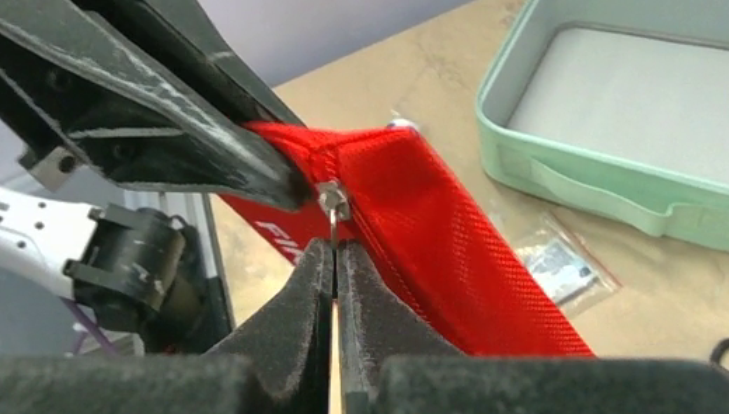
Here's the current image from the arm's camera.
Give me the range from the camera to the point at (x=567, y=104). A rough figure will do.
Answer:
roughly 23 inches
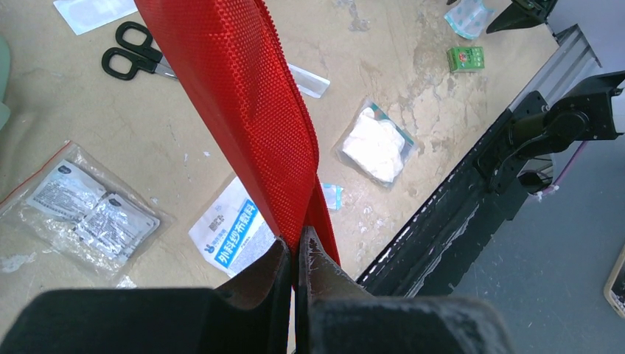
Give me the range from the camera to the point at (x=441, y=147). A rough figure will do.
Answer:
roughly 18 inches
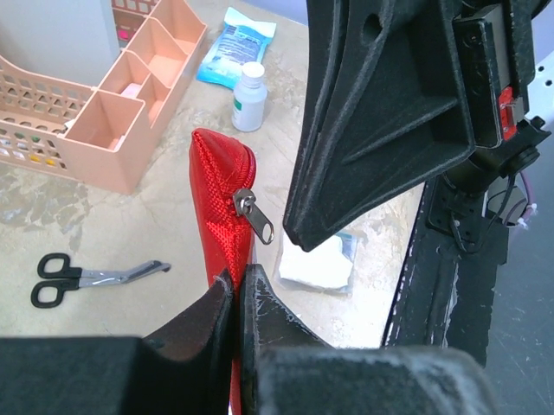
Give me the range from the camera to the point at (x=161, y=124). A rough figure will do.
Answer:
roughly 20 inches
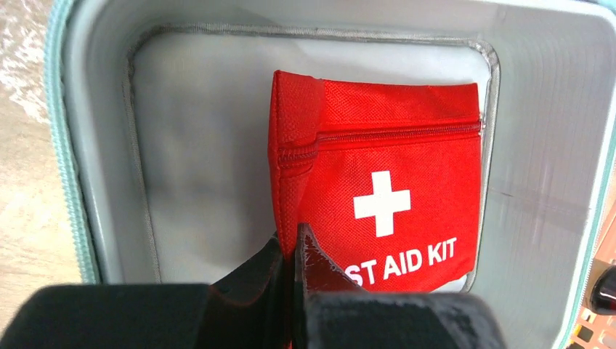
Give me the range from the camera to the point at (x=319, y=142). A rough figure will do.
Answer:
roughly 6 inches
